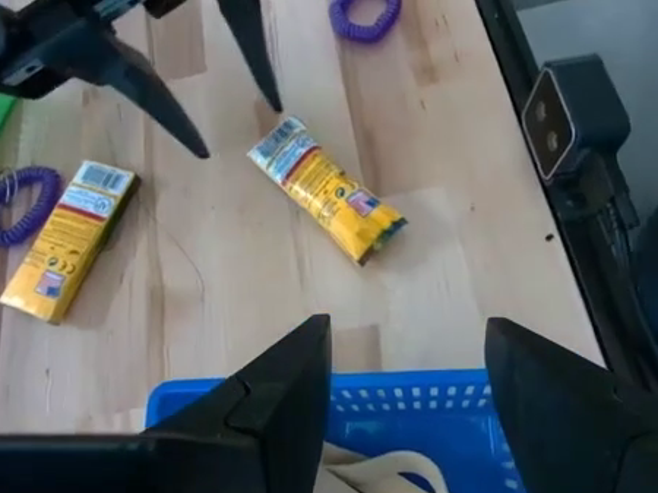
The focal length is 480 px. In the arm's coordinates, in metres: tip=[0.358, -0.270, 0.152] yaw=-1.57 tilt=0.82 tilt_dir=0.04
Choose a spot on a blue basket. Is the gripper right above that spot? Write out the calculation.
Blue basket: at (423, 411)
Where the gripper would land: (398, 422)
Offset right in the image ≈ 0.011 m
Offset up in the image ≈ 0.004 m
Image right, in the arm's axes = (cos(yaw), sin(yaw)) = (cos(-1.57), sin(-1.57)) = (0.001, -1.000)
Image up, in the arm's axes = (-sin(yaw), cos(yaw)) = (1.000, 0.001)
Move = offset right × image right + offset up × image up = 0.011 × (0.001, -1.000) + 0.004 × (1.000, 0.001) = (0.004, -0.011) m
Goal = tip + move = (0.358, -0.270) + (0.004, -0.011) = (0.362, -0.281) m
Distance to move = √(0.004² + (-0.011)²) = 0.012 m
Lined up (within 0.02 m)? 0.012 < 0.02, so yes
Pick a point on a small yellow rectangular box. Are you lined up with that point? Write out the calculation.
Small yellow rectangular box: at (43, 287)
Where the gripper would land: (398, 422)
Offset right in the image ≈ -0.192 m
Offset up in the image ≈ 0.071 m
Image right, in the arm's axes = (cos(yaw), sin(yaw)) = (cos(-1.57), sin(-1.57)) = (0.001, -1.000)
Image up, in the arm's axes = (-sin(yaw), cos(yaw)) = (1.000, 0.001)
Move = offset right × image right + offset up × image up = -0.192 × (0.001, -1.000) + 0.071 × (1.000, 0.001) = (0.071, 0.192) m
Goal = tip + move = (0.358, -0.270) + (0.071, 0.192) = (0.429, -0.078) m
Distance to move = √(0.071² + 0.192²) = 0.205 m
Lined up (within 0.02 m)? 0.205 ≥ 0.02, so no
